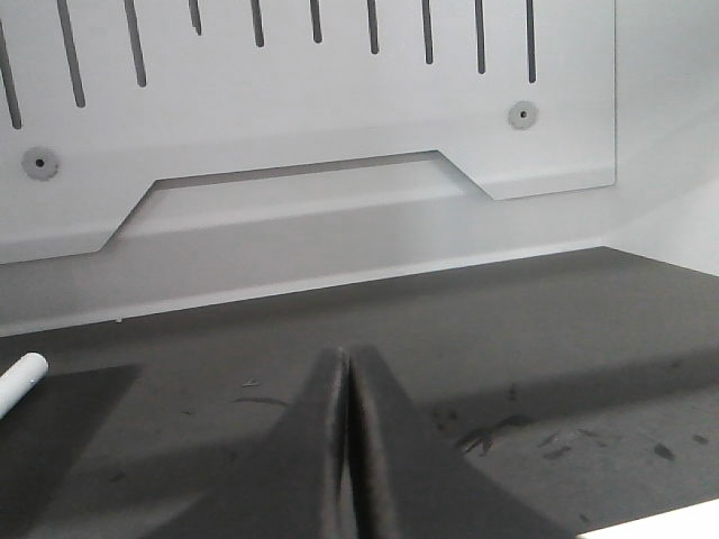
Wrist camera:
Q: What distance separates point x=556, y=449 from the camera in centimetres? Tell me briefly.
A: It's about 48.2 centimeters away.
Q: What distance separates point x=191, y=289 from the camera in centimetres? Tell me briefly.
A: It's about 100.9 centimeters away.
Q: What distance separates point x=147, y=252 from the camera in centimetres? Tell me briefly.
A: It's about 98.4 centimeters away.
Q: What distance separates point x=695, y=46 from the camera in centimetres? Tell me briefly.
A: It's about 94.2 centimeters away.
Q: What distance separates point x=510, y=84 from the camera in centimetres? Tell me briefly.
A: It's about 102.8 centimeters away.
Q: What distance separates point x=490, y=130 from the camera in centimetres? Tell me briefly.
A: It's about 103.8 centimeters away.
